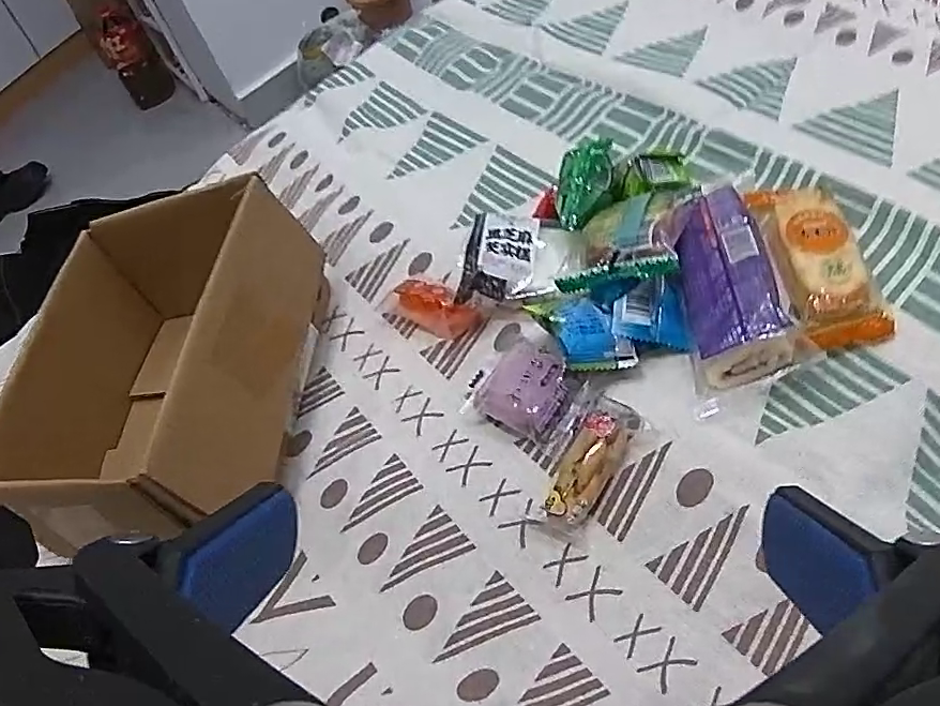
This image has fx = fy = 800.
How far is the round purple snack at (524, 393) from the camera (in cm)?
37.1
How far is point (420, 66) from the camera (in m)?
0.642
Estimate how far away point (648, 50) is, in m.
0.560
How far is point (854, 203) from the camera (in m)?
0.397
